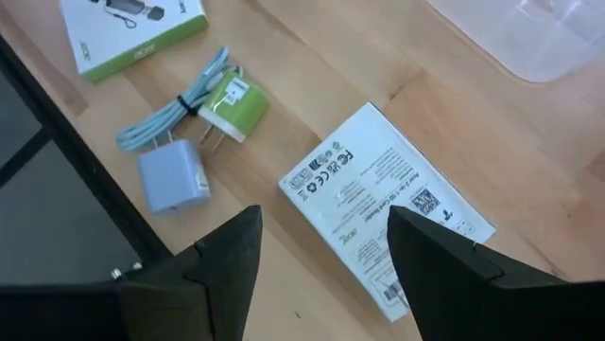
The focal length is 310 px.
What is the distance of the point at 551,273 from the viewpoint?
19.2cm

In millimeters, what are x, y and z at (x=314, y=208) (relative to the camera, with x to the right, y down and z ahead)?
(9, 25, 206)

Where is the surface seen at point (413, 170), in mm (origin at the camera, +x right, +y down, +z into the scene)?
(73, 0, 199)

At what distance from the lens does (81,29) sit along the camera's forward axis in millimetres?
260

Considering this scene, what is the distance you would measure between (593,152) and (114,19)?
1.213 feet

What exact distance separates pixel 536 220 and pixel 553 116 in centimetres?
7.1

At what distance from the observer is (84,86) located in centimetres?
26.9

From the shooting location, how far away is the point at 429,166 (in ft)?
0.652

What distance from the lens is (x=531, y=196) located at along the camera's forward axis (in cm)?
20.0

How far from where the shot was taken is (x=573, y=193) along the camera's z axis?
0.197m

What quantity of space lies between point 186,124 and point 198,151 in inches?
0.99

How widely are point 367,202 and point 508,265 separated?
0.135 metres

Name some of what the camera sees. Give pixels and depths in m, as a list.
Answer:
- green plug (232,99): 0.208 m
- white printed packet (359,199): 0.202 m
- grey-blue cube (174,180): 0.212 m

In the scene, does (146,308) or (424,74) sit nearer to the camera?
(146,308)

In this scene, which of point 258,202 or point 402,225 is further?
point 258,202

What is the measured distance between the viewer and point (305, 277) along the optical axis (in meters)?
0.214

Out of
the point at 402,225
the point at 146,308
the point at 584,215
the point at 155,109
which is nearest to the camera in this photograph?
the point at 146,308

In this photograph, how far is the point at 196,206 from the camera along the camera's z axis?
0.235 metres
